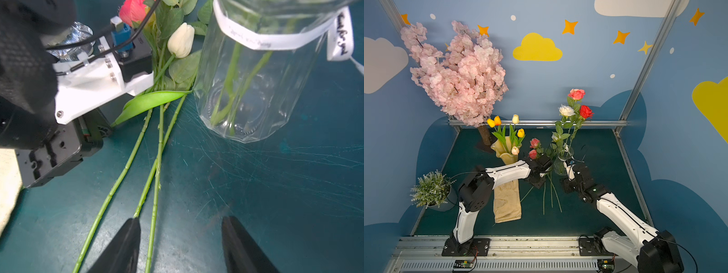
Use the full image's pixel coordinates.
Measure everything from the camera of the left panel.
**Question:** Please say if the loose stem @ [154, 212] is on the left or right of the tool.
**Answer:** Left

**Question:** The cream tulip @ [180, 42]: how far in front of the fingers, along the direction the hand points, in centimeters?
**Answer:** 22.0 cm

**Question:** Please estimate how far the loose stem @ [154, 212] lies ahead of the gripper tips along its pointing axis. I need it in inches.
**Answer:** 3.6 in

